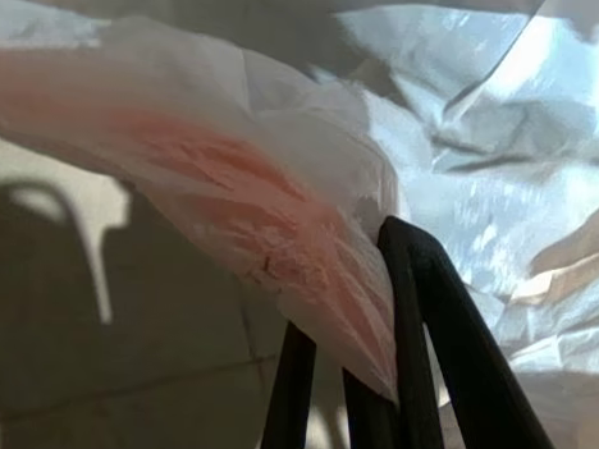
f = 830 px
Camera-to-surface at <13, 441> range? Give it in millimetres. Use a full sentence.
From the lens, the surface at <13, 441> is about 467 mm away.
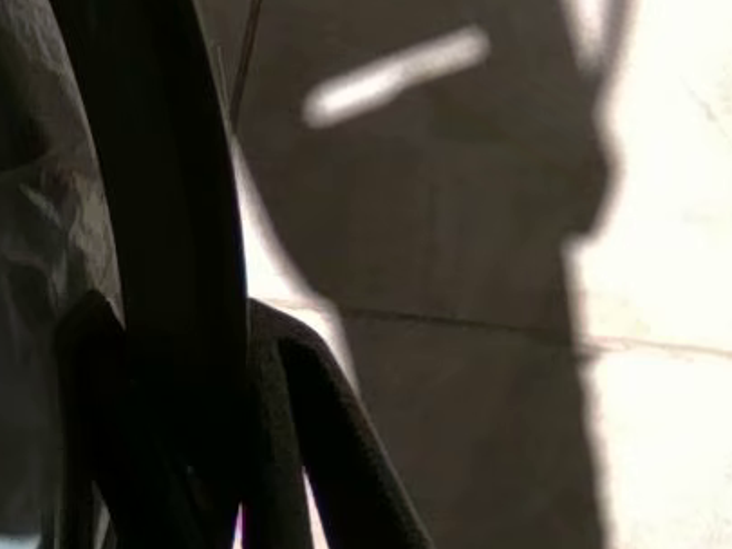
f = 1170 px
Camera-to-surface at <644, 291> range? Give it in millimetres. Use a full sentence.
From the lens, the surface at <644, 291> is about 487 mm away.
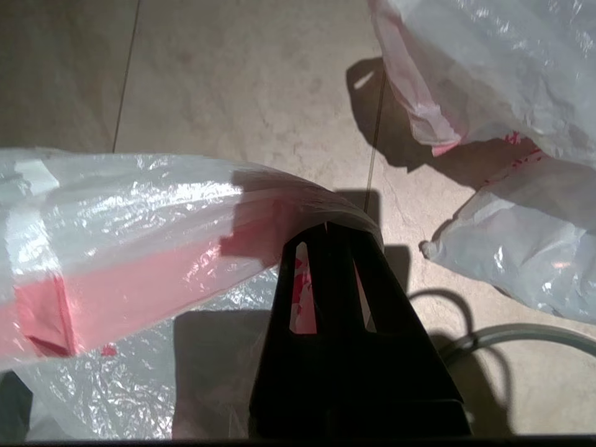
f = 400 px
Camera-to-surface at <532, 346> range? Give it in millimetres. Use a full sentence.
From the lens, the surface at <532, 346> is about 386 mm away.
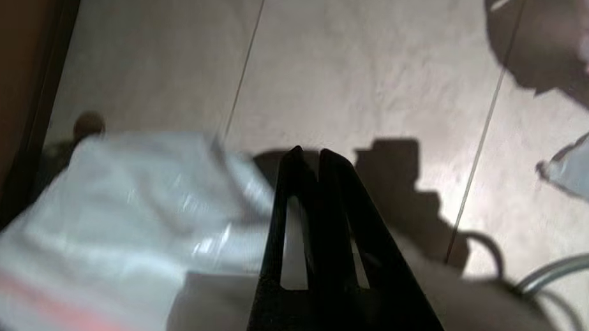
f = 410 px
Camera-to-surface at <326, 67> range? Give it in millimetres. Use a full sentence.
From the lens, the surface at <326, 67> is about 519 mm away.
